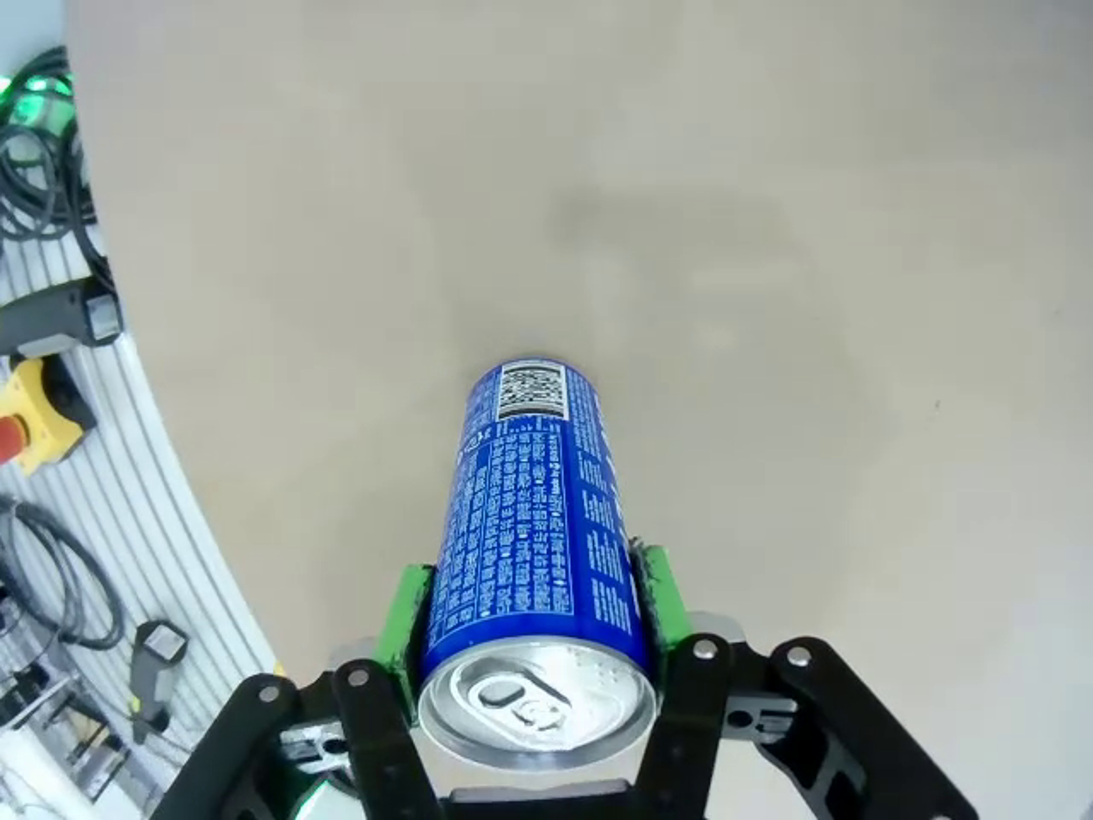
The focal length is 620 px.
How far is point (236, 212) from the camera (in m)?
0.223
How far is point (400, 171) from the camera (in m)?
0.211
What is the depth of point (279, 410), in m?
0.253
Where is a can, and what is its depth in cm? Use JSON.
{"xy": [537, 661], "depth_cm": 10.8}
